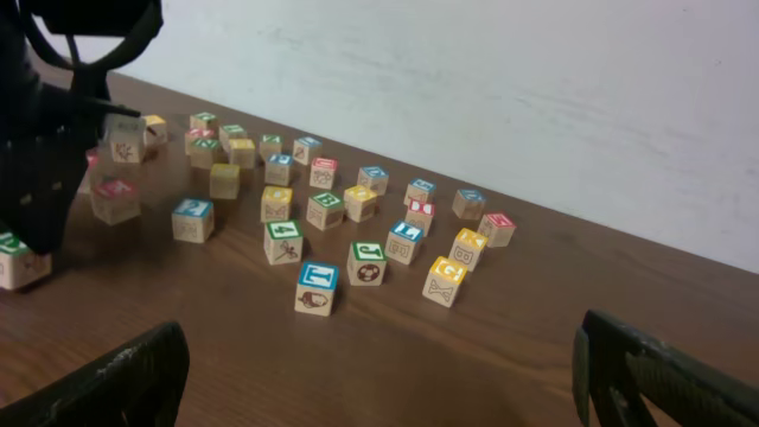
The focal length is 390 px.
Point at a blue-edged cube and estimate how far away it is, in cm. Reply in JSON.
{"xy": [317, 280], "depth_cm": 31.5}
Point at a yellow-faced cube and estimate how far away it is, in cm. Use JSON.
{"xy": [446, 274], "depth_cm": 35.7}
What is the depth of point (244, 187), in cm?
47.8
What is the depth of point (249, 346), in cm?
28.6
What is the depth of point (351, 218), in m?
0.463
